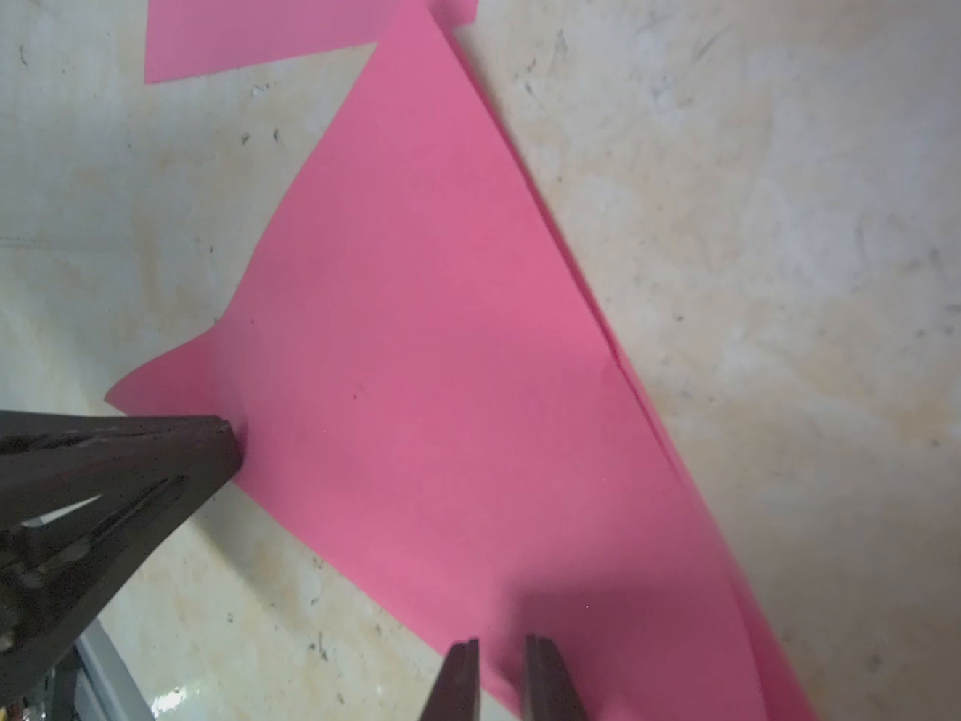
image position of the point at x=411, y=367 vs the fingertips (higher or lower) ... Higher.
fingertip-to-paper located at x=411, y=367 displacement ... Left: 2.3 cm, up: 3.9 cm, forward: 3.9 cm.
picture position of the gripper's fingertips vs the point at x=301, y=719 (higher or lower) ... Higher.
